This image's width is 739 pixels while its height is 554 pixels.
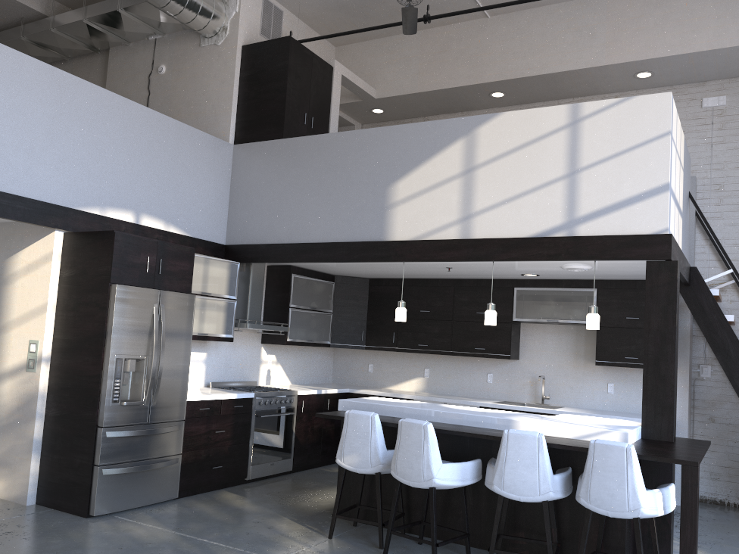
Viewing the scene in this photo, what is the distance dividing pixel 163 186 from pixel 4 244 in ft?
4.79

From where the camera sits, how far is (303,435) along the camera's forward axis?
288 inches

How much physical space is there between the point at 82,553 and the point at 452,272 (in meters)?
4.54

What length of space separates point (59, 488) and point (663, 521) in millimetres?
4538

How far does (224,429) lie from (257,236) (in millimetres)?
2002

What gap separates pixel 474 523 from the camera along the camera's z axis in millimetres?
4905

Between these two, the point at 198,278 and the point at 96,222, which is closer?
the point at 96,222

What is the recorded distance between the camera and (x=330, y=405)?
7.80 metres

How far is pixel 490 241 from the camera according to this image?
5694 mm

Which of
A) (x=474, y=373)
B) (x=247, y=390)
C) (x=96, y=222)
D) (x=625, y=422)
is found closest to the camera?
(x=625, y=422)

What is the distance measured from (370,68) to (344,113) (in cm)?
79

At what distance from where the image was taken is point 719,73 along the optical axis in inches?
290

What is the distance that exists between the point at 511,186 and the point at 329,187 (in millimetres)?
1841

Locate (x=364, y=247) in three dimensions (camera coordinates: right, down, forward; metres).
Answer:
(-0.05, -0.27, 6.30)

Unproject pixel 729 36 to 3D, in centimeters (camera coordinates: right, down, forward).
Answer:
(359, -239, 675)

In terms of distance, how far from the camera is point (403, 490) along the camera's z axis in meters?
5.21

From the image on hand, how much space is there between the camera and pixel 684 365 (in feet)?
22.9

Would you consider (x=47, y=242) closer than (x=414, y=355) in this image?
Yes

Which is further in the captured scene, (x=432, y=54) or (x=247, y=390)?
(x=432, y=54)

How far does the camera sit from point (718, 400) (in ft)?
23.4

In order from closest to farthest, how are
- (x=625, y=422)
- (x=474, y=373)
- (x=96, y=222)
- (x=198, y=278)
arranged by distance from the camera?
(x=625, y=422)
(x=96, y=222)
(x=198, y=278)
(x=474, y=373)

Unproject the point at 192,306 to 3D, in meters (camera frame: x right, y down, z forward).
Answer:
(-1.54, 0.25, 5.85)

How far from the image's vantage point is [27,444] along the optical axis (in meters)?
5.31
